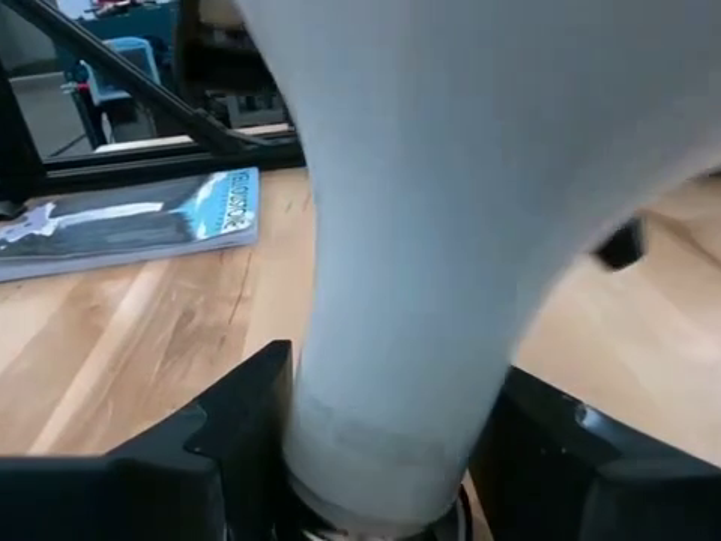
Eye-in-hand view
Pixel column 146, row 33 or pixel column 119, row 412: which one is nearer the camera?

pixel column 119, row 412

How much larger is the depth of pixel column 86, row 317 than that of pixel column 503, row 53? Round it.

24cm

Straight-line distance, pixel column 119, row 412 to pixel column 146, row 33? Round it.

230cm

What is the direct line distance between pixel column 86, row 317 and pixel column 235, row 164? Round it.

24cm

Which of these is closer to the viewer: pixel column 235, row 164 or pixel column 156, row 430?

pixel column 156, row 430

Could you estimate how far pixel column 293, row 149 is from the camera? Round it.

48cm

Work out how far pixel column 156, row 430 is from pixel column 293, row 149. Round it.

44cm

